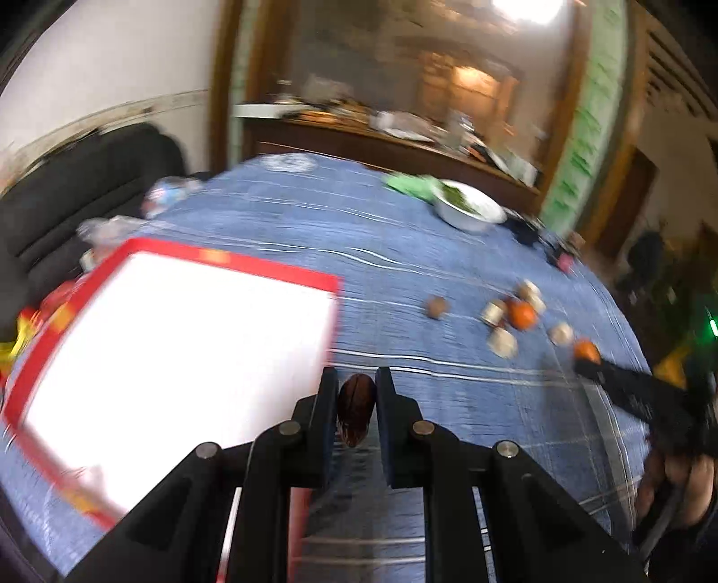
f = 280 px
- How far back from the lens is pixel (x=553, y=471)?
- In camera coordinates, pixel (x=553, y=471) has a depth of 0.163 m.
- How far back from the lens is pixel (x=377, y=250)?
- In camera coordinates, pixel (x=377, y=250) has a depth of 0.361 m.
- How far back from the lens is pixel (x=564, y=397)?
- In camera coordinates, pixel (x=564, y=397) has a depth of 0.228 m.
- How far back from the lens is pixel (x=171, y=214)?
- In camera coordinates, pixel (x=171, y=214) has a depth of 0.342 m.
